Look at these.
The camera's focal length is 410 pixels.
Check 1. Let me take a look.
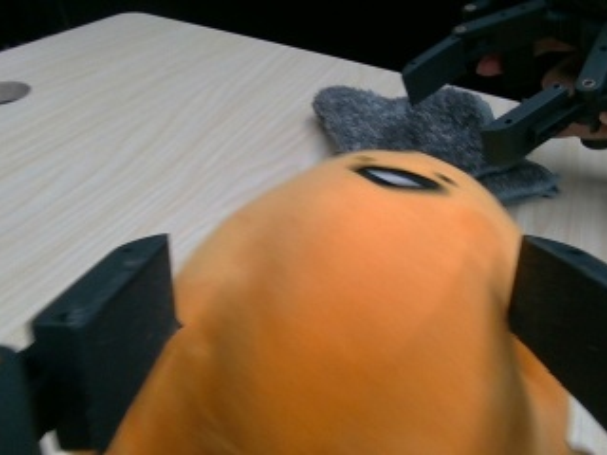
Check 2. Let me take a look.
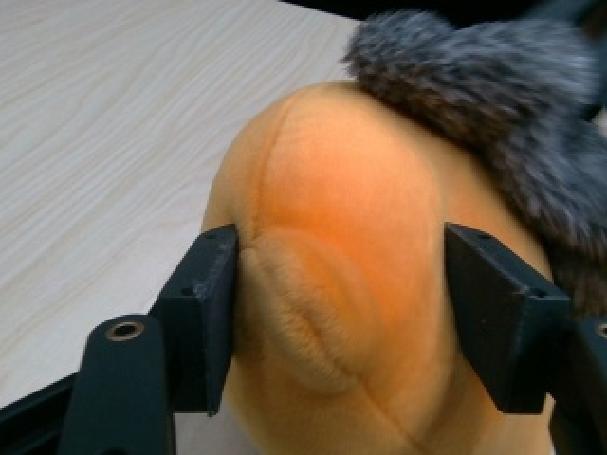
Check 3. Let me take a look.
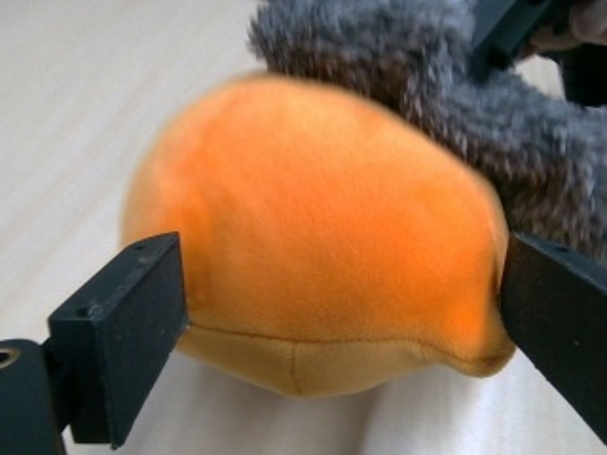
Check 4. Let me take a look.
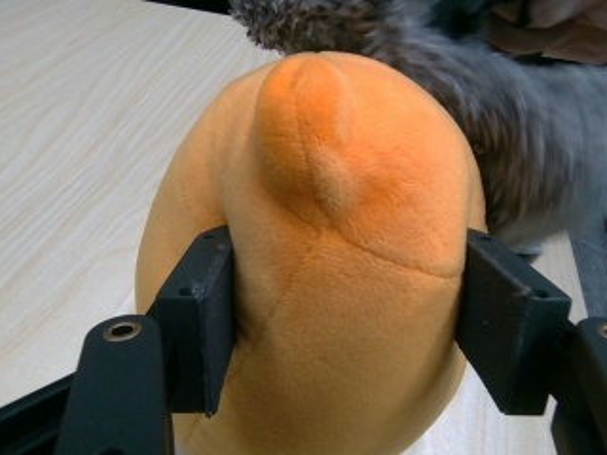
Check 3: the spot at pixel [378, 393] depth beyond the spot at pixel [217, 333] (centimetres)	7.4
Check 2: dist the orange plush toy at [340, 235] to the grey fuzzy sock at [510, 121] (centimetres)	5.8
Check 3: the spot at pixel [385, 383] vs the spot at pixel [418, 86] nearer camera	spot at pixel [418, 86]
